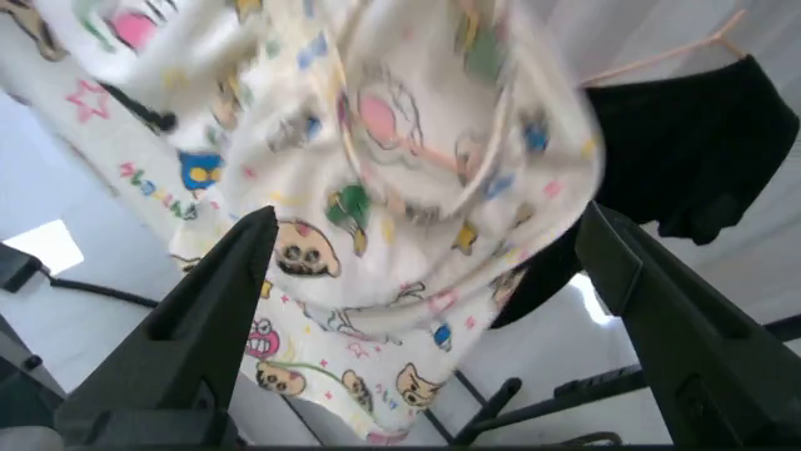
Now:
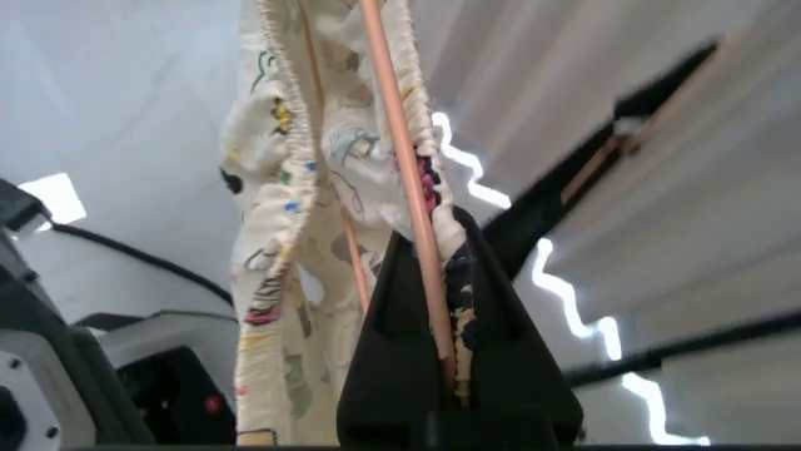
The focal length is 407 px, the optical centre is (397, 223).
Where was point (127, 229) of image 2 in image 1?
[127, 277]
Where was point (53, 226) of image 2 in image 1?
[52, 282]
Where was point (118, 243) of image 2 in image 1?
[120, 292]
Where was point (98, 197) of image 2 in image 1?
[94, 247]
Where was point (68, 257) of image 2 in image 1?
[70, 312]
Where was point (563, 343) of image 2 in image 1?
[581, 339]
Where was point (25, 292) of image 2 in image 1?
[28, 381]
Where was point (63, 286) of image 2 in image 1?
[68, 343]
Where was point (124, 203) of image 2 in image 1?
[121, 250]
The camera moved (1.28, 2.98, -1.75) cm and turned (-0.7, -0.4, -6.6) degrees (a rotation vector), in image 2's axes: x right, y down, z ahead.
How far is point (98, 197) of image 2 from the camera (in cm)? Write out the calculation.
In image 1: (94, 247)
Lens distortion: small
Corrected for the turn = (94, 247) rotated by (0.7, 0.4, 6.6) degrees = (98, 207)
Disparity in y = 207 - 197 = 10 px
Pixels from centre = 207 - 223 = -16 px
Depth = (focal length * move down - pixels from centre * move ahead) / disparity = (407 * 2.98 - (-16) * (-1.75)) / 10 = (1212.86 - 28) / 10 = 1184.86 / 10 = 118.5 cm
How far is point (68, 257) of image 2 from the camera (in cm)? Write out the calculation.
In image 1: (70, 312)
Lens distortion: small
Corrected for the turn = (70, 312) rotated by (0.7, 0.4, 6.6) degrees = (68, 269)
Disparity in y = 269 - 257 = 12 px
Pixels from centre = 269 - 223 = 46 px
Depth = (focal length * move down - pixels from centre * move ahead) / disparity = (407 * 2.98 - 46 * (-1.75)) / 12 = (1212.86 - (-80.5)) / 12 = 1293.36 / 12 = 107.8 cm
